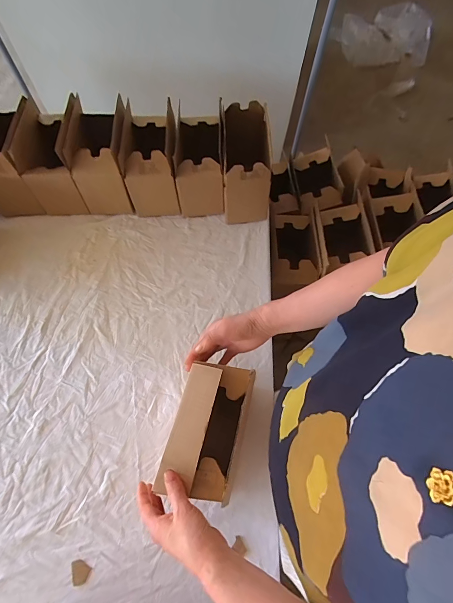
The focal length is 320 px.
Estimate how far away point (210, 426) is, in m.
0.48
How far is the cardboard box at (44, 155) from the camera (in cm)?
78.1
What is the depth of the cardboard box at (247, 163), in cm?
78.3
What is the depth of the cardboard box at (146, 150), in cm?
79.6
